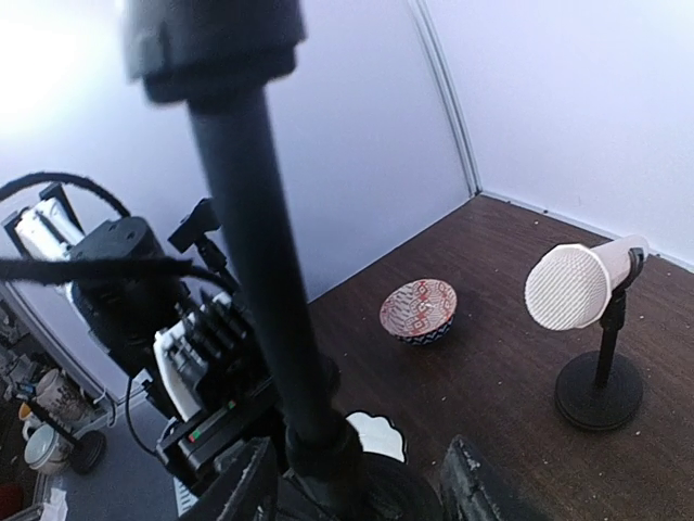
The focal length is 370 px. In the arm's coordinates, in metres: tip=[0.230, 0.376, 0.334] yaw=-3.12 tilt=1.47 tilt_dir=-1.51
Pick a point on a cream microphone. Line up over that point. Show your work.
Cream microphone: at (569, 287)
Spot straight below the gripper: (358, 454)
Gap right in the image ~ 0.104 m
Gap up in the image ~ 0.088 m
Image right, in the arm's axes = (cos(yaw), sin(yaw)) = (cos(-3.12), sin(-3.12)) = (-1.000, -0.022)
Image up, in the arm's axes = (-sin(yaw), cos(yaw)) = (0.022, -1.000)
Move = gap right * image right + gap up * image up = 0.104 * (-1.000, -0.022) + 0.088 * (0.022, -1.000) = (-0.102, -0.090) m
Goal = tip + move = (0.230, 0.376) + (-0.102, -0.090) = (0.128, 0.286) m
Length of the move = sqrt((-0.102)**2 + (-0.090)**2) = 0.136 m
Lined up to begin with (within 0.02 m)? 0.136 >= 0.02, so no
